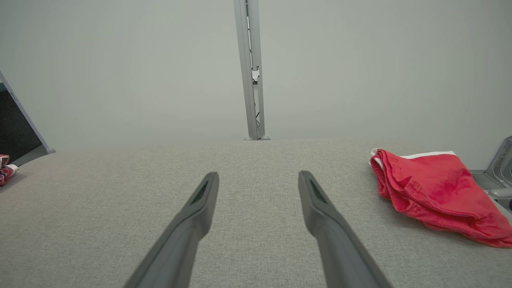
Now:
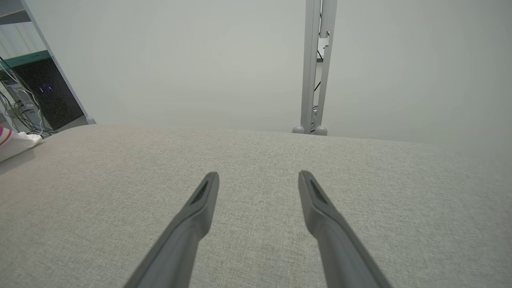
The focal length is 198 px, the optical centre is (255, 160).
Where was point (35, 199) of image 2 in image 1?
[39, 204]
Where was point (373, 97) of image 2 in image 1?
[297, 109]
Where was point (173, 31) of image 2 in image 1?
[133, 67]
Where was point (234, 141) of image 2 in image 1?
[193, 149]
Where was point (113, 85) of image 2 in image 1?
[75, 115]
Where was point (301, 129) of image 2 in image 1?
[250, 138]
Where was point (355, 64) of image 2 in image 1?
[281, 86]
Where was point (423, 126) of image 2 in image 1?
[336, 127]
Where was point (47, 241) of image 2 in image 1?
[62, 224]
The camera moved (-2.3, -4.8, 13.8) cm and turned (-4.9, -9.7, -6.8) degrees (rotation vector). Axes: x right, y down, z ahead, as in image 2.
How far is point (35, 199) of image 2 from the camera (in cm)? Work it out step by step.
In image 1: (39, 204)
Lens distortion: too large to triangulate
Estimated depth ≈ 25.8 cm
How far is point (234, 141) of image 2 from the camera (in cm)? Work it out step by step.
In image 1: (193, 149)
Lens distortion: small
With the camera's turn undone = (193, 149) rotated by (4.9, 9.7, 6.8) degrees = (230, 127)
Shift in y = 127 − 141 = -14 px
Pixels from centre = 127 − 160 = -33 px
Depth = (focal length × move down − pixels from centre × move ahead) ÷ shift = (198 × (-4.8) − (-33) × 13.8) ÷ (-14) = (-950.4 − (-455.4)) ÷ (-14) = -495 ÷ (-14) = 35.4 cm
